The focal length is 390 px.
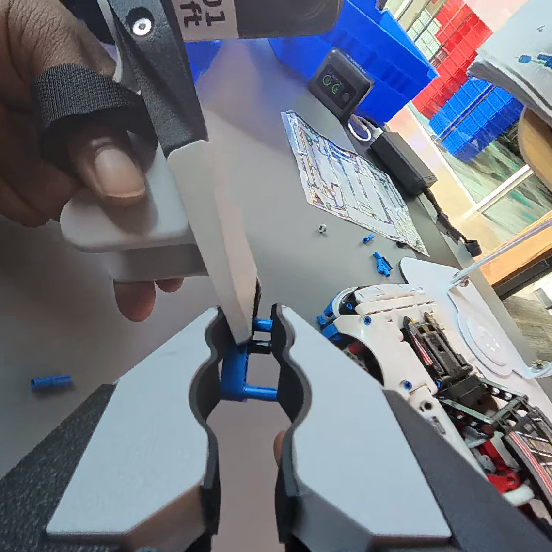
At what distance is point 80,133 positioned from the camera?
130mm

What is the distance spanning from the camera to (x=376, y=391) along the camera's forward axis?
0.298 feet

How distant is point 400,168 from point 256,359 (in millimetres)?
475

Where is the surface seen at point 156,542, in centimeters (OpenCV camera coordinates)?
(-2.0, 4.5, 5.7)

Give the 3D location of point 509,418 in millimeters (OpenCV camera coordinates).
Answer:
(146, 91, 240)

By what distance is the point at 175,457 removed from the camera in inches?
2.75

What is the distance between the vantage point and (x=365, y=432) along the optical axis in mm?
78

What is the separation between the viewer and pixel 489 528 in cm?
6.0

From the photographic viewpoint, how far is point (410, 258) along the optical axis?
470 mm

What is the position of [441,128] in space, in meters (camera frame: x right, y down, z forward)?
(1.860, -1.585, 4.947)

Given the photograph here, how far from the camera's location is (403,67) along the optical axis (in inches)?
27.72

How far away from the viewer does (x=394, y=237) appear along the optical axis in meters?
0.490

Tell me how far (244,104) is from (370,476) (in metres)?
0.457

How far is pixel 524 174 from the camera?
377.1cm
